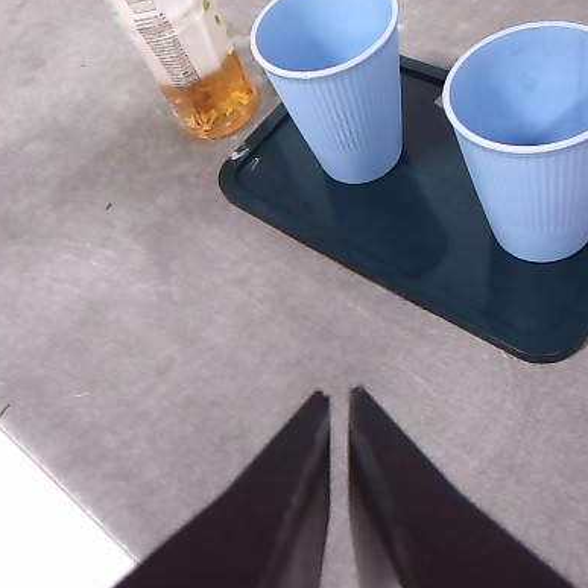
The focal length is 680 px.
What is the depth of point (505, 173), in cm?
31.3
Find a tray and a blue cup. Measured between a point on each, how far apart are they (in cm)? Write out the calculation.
Tray: at (409, 228), depth ≈ 41.7 cm
Blue cup: at (325, 37), depth ≈ 41.8 cm
Difference across the image ≈ 12.7 cm
Depth difference = 41.8 - 41.7 = 0.1 cm
Total distance = sqrt(difference across the image^2 + depth difference^2) = sqrt(12.7^2 + 0.1^2) = 12.7 cm
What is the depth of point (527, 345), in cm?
35.4
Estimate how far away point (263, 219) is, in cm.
44.7
